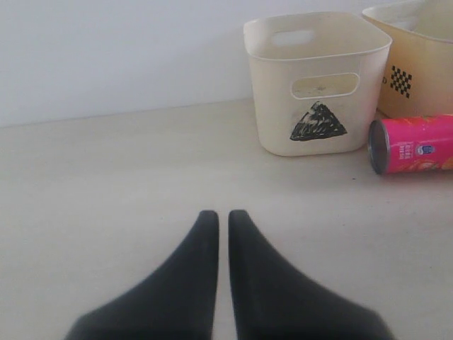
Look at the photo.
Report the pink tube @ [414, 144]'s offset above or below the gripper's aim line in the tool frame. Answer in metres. 0.047 m down
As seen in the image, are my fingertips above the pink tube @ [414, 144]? No
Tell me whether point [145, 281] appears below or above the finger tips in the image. Below
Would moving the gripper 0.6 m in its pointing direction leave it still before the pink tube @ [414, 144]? No
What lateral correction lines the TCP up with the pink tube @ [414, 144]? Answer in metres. 0.196 m to the right
